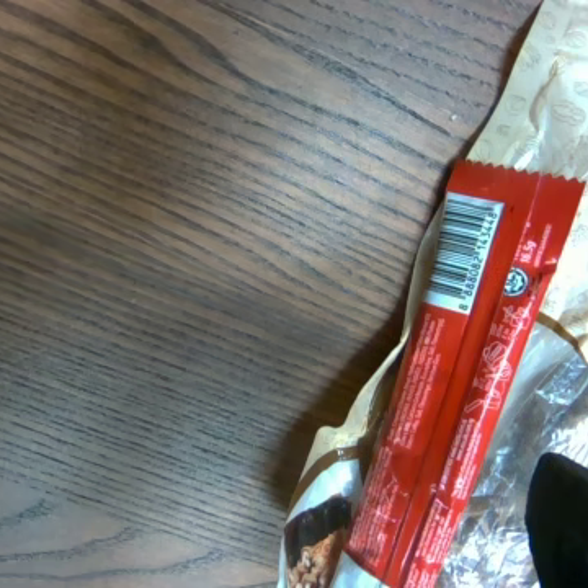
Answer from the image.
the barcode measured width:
1.3 centimetres
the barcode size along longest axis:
3.2 centimetres
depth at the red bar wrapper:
14.5 centimetres
